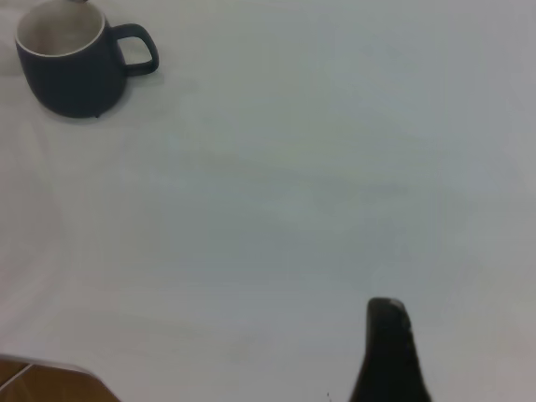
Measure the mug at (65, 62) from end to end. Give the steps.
True size ≈ 10.0 cm
Edge pixels: (32, 92), (109, 25)
Size in pixels = √((109 - 32)² + (92 - 25)²) = 102 px
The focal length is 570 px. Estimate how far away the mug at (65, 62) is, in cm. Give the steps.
Depth = focal length × true size / size in pixels = 570 × 10.0 / 102 = 55.9 cm
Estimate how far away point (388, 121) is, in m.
0.58
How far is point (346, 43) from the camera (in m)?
0.63
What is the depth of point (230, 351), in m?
0.45
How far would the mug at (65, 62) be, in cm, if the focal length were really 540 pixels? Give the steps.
Depth = focal length × true size / size in pixels = 540 × 10.0 / 102 = 52.9 cm
